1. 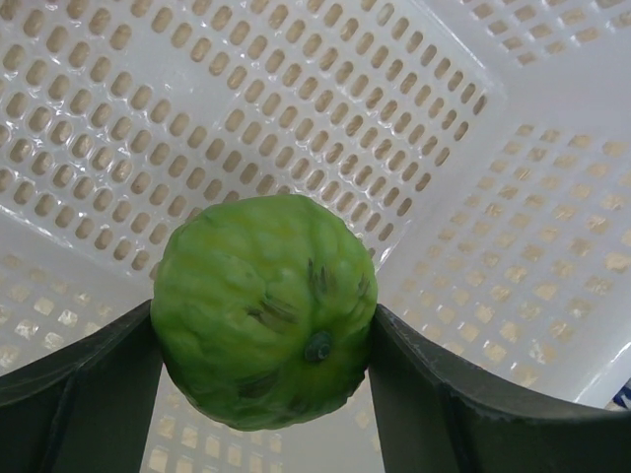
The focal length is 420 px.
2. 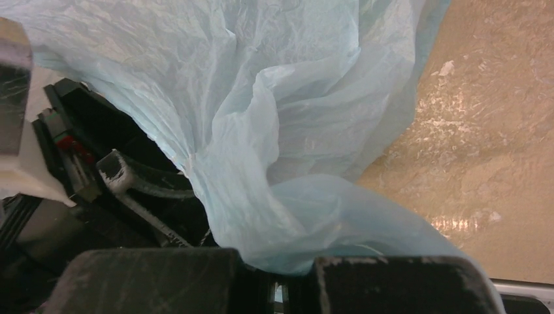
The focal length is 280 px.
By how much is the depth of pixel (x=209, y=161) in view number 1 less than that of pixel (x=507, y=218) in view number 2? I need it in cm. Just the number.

7.4

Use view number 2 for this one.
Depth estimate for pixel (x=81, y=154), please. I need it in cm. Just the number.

14.3

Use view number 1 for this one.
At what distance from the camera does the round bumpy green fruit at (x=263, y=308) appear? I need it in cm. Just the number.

10.3

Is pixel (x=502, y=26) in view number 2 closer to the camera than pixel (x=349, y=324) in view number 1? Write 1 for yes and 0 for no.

0

